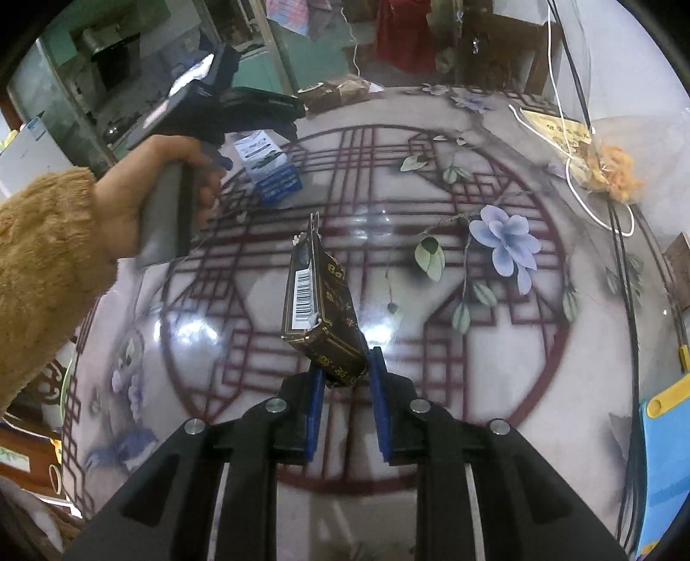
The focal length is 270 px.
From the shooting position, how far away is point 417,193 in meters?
0.25

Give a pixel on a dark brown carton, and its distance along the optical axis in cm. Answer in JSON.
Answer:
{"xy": [321, 302], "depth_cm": 10.5}

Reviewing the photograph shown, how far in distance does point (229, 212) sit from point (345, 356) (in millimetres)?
268

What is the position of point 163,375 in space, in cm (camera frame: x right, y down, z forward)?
(-17.9, 8.3, 20.6)

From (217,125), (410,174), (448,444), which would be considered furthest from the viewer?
(410,174)

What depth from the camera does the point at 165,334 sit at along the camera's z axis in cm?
22.9

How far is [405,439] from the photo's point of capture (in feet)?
0.22

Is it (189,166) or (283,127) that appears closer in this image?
(189,166)

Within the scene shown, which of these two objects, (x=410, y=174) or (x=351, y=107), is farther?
(x=351, y=107)

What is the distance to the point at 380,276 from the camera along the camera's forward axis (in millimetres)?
212

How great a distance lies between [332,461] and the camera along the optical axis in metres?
0.15

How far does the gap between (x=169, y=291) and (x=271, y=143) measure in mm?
219

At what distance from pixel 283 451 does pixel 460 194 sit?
26.4 centimetres

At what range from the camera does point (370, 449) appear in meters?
0.15

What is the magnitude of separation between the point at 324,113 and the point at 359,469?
0.49 meters

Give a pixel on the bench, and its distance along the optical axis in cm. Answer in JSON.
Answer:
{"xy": [539, 366], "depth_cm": 15.1}

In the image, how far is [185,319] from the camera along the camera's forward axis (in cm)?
23.2

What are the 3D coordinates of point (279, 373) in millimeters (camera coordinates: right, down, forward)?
(-50, 63, 189)

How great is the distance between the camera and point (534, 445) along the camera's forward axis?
12.5 centimetres
